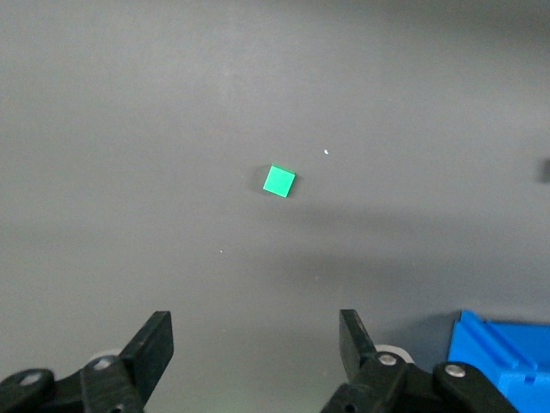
need distance the point at (161, 321) to the point at (245, 303)
Answer in inches. No need to be exact. Format: JSON -> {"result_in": 17}
How far back from the lens is the point at (489, 224)? Answer in inches. No need to be exact. Format: JSON -> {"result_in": 20}
Give the 3D distance separating the point at (368, 169) and the point at (489, 224). Answer in inches. No need to be exact. Format: JSON -> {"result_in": 8}
The point at (368, 190) to the point at (113, 34), how far? Answer in inches. No need to be exact. Format: JSON -> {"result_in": 17}
distance from camera to the point at (113, 34)? Answer in inches. No need to be exact. Format: JSON -> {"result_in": 18}
I need to know if the point at (368, 190) is closer than 10 inches to the camera. Format: JSON -> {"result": false}
I want to know how far the point at (245, 303) is from the camera. Answer in inches. No need to be exact. Format: JSON -> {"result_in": 22}
Range to the point at (298, 172)? Answer in inches. No need to be exact. Format: JSON -> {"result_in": 20}
